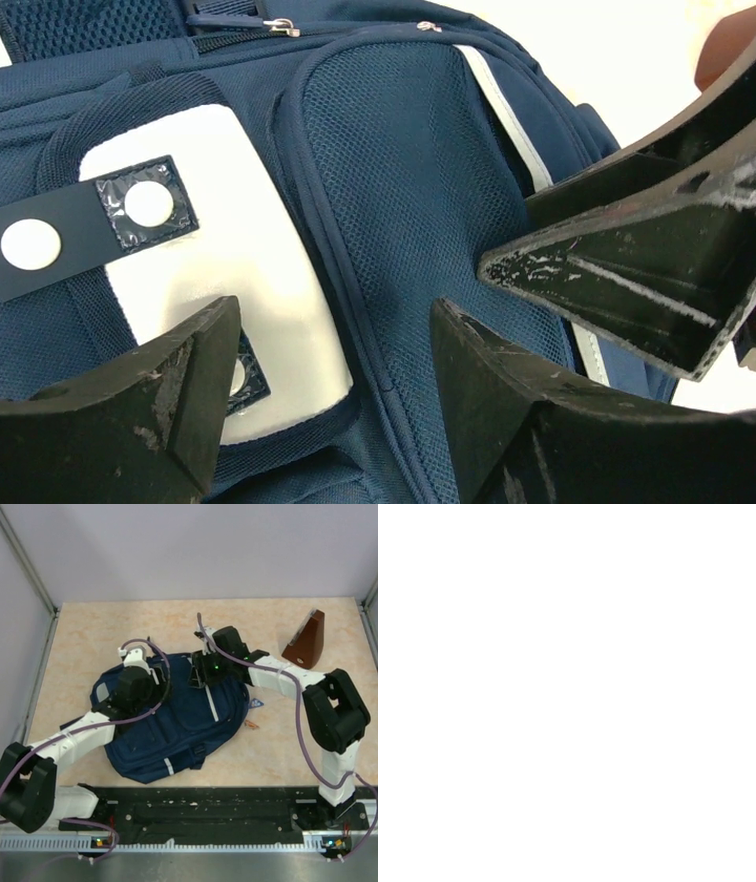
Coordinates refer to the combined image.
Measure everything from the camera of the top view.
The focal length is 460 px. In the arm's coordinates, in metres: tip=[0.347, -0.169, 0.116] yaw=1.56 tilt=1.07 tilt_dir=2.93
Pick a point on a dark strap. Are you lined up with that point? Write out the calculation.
Dark strap: pixel (78, 224)
Spot straight below the gripper: (322, 311)
Error right in the image ≈ -0.076 m
Error up in the image ≈ 0.022 m
Image right, in the arm's axes = (cos(yaw), sin(yaw)) = (cos(1.56), sin(1.56)) = (0.011, 1.000)
Image up, in the arm's axes = (-sin(yaw), cos(yaw)) = (-1.000, 0.011)
Move = error right × image right + error up × image up = -0.076 × (0.011, 1.000) + 0.022 × (-1.000, 0.011) = (-0.023, -0.076) m
New position = tip + move = (0.347, -0.169) + (-0.023, -0.076) = (0.324, -0.245) m
Length of the move = √((-0.023)² + (-0.076)²) = 0.079 m
Lined up (within 0.02 m)? 0.079 ≥ 0.02, so no
